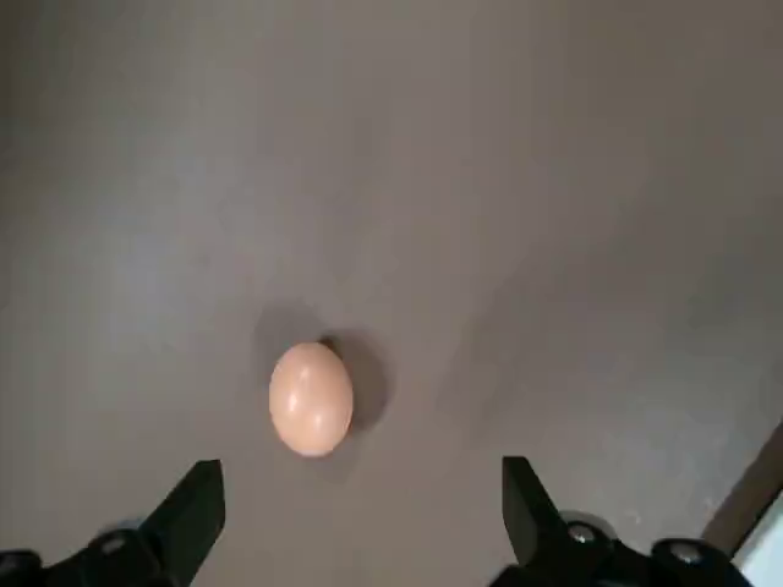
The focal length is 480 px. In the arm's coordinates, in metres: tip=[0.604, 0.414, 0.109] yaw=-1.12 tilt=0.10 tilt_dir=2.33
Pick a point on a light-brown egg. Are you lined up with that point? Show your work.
Light-brown egg: at (311, 391)
Spot straight below the gripper: (396, 369)
Gap right in the image ~ -0.037 m
Gap up in the image ~ -0.001 m
Image right, in the arm's axes = (cos(yaw), sin(yaw)) = (cos(-1.12), sin(-1.12)) = (0.436, -0.900)
Image up, in the arm's axes = (-sin(yaw), cos(yaw)) = (0.900, 0.436)
Move = gap right * image right + gap up * image up = -0.037 * (0.436, -0.900) + (-0.001) * (0.900, 0.436) = (-0.017, 0.033) m
Target = tip + move = (0.604, 0.414) + (-0.017, 0.033) = (0.587, 0.447) m
Distance to move = sqrt((-0.017)**2 + 0.033**2) = 0.037 m
Lined up (within 0.02 m)? 0.037 >= 0.02, so no
